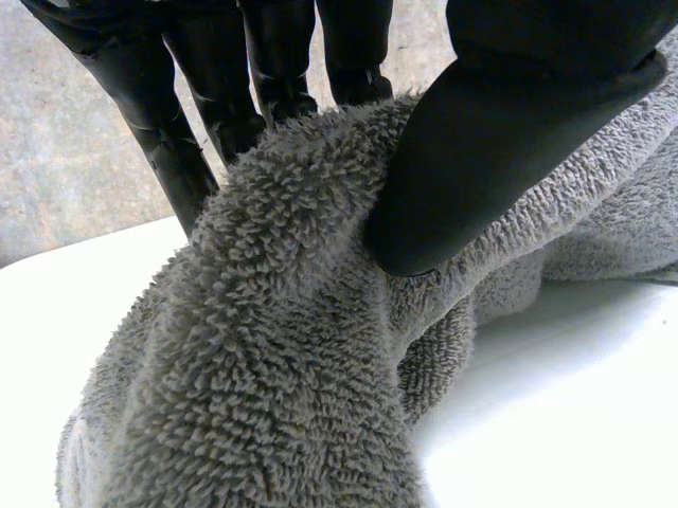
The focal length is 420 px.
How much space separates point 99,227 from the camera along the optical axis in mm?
647

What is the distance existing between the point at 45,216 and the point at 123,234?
11.6 cm

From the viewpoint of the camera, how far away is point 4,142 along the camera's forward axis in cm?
57.7

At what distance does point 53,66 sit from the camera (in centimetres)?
56.1

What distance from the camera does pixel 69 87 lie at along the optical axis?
1.884ft

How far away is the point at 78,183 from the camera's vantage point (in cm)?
61.9

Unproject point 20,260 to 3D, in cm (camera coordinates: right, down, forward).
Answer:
(-48.5, 0.5, 62.6)

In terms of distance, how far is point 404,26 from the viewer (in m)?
0.665

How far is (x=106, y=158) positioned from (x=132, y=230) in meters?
0.113

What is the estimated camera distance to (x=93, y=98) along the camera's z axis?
1.924ft

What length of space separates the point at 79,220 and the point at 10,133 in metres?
0.144

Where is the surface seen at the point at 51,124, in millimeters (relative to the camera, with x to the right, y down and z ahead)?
(-409, -189, 584)

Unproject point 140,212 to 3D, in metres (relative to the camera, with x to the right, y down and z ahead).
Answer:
(-0.317, -0.072, 0.657)

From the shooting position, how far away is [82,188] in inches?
24.55

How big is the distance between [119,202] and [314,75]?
36.4cm

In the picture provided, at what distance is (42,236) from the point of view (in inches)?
24.87

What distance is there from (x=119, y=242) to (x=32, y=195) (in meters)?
0.149

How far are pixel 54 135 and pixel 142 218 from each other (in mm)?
162
